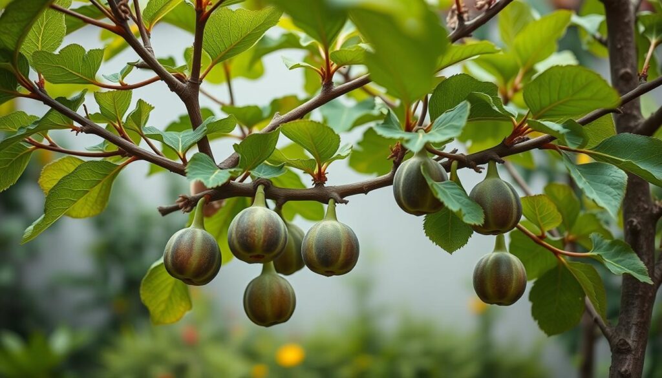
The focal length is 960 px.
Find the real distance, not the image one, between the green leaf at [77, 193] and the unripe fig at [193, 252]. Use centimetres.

11.0cm

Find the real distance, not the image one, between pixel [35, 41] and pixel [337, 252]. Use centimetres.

27.3cm

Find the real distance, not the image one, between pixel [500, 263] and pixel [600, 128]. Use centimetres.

11.9cm

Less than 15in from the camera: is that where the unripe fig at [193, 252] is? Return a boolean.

False

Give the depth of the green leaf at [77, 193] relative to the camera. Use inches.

27.1in

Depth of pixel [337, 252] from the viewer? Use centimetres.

63.6cm

